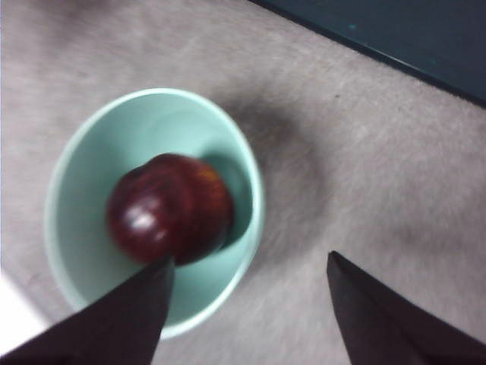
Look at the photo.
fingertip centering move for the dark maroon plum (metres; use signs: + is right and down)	[-0.038, -0.002]
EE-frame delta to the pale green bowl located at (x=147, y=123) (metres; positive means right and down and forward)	[-0.057, -0.033, +0.086]
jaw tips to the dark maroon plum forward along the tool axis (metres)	0.044
